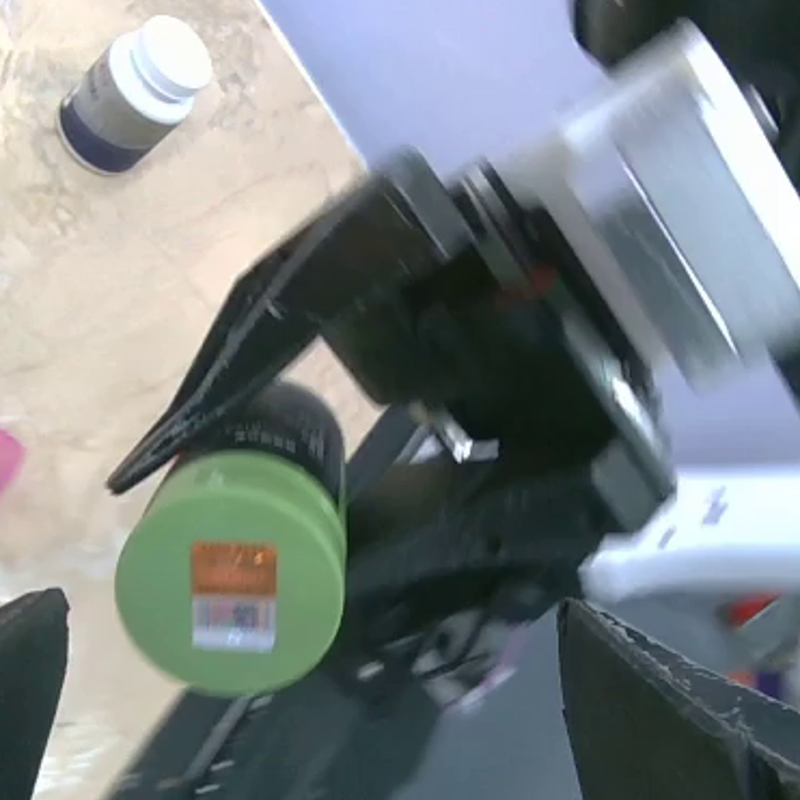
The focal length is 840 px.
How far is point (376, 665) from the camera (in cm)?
52.1
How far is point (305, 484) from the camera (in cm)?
18.9
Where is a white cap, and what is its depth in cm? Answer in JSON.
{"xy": [171, 54], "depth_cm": 42.0}
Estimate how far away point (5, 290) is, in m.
0.421
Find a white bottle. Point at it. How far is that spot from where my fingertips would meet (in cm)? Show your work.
Where the fingertips would meet: pixel (307, 609), depth ≈ 14.8 cm
White bottle: pixel (132, 98), depth ≈ 42.5 cm
Ahead = object depth - fingertip depth = 42.5 - 14.8 = 27.7 cm
Right of the fingertips ≈ -10.5 cm
Down from the fingertips ≈ -21.4 cm
Straight-line distance = sqrt(ahead^2 + right^2 + down^2) = sqrt(27.7^2 + (-10.5)^2 + (-21.4)^2) = 36.5 cm
